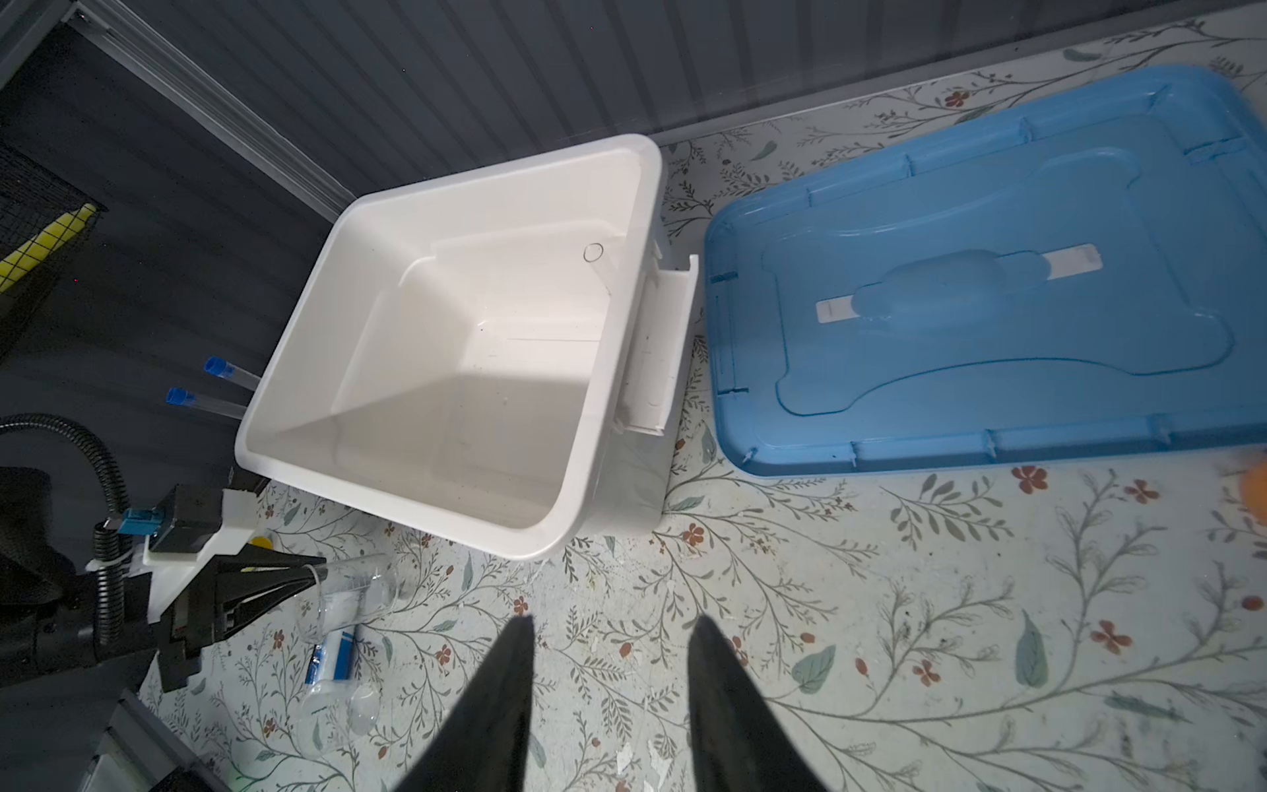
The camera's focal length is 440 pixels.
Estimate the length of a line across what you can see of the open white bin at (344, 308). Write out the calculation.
True span: about 23.2 cm
Edge pixels: (429, 533), (557, 151)
Apparent span = sqrt((557 - 429)^2 + (533 - 151)^2) = 403 px
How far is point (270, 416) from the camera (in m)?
0.363
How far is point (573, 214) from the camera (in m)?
0.327
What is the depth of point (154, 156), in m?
0.603
